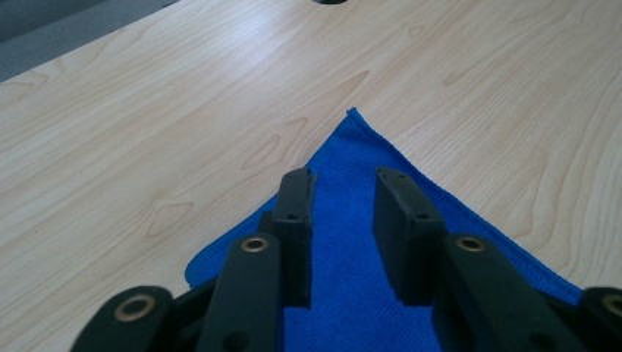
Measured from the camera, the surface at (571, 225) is 198 millimetres away.
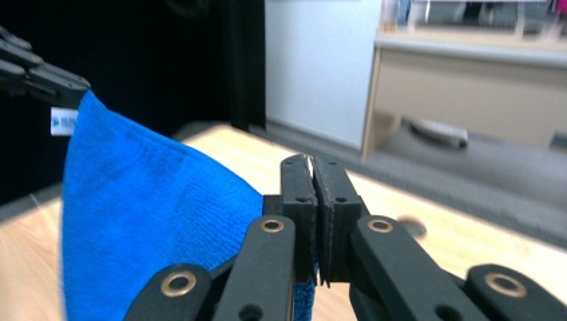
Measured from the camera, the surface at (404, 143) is 1935 millimetres away.
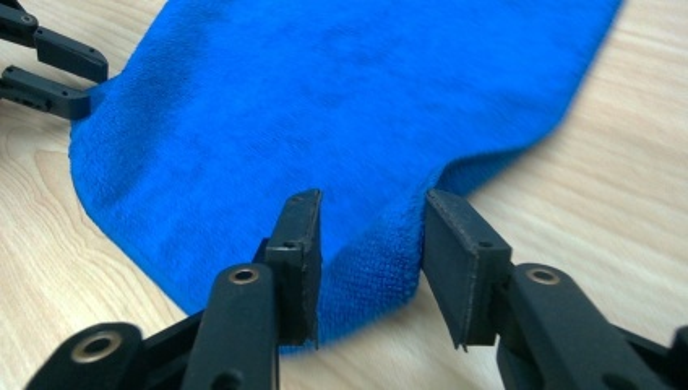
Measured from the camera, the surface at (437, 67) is 181 millimetres away.
